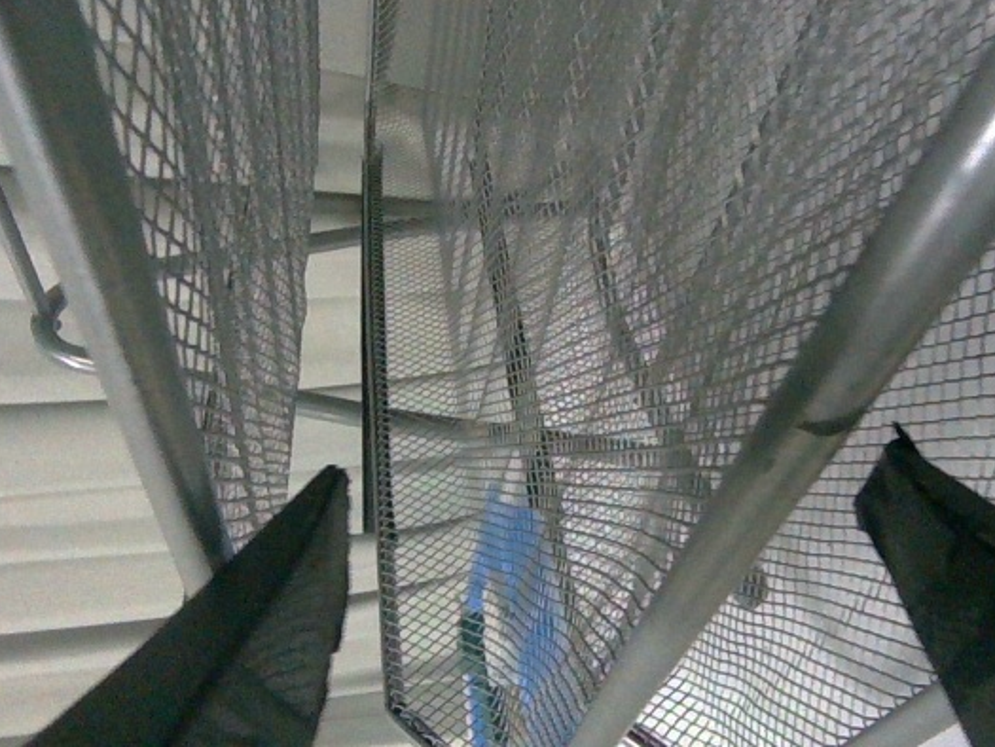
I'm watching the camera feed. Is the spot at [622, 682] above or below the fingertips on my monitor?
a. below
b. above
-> a
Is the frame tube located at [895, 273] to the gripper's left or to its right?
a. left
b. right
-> b
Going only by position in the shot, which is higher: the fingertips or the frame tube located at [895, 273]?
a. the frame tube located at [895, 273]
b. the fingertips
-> a
